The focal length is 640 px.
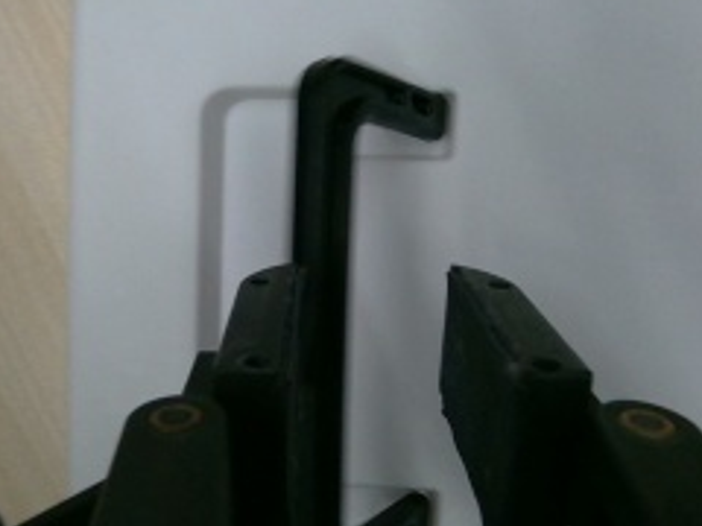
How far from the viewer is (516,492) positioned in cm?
7.8

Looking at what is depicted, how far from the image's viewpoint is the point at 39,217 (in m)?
0.176

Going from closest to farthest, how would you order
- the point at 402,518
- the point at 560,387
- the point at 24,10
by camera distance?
the point at 560,387, the point at 402,518, the point at 24,10

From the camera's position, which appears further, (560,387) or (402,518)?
(402,518)

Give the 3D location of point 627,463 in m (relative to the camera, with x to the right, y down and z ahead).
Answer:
(0.027, 0.020, 0.065)

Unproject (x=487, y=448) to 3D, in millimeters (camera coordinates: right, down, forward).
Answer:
(18, 24, 84)

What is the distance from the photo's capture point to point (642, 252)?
152 millimetres

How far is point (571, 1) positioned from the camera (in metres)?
0.148

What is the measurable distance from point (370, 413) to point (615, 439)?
89mm

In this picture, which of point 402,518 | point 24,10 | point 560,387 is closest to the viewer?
point 560,387

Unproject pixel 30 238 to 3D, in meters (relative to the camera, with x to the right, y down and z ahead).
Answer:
(-0.092, -0.007, 0.176)

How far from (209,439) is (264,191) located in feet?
0.300

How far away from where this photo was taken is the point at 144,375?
0.501ft

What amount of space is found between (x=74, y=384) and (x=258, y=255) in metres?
0.057

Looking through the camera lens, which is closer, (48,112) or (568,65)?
(568,65)

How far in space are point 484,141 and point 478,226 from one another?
0.065 feet

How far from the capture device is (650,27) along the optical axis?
0.149m

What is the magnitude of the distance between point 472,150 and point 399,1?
38 millimetres

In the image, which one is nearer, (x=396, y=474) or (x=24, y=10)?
(x=396, y=474)

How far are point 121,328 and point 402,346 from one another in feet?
0.224

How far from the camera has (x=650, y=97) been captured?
0.492 ft

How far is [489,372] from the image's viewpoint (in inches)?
3.30

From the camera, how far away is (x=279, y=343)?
8.0 cm
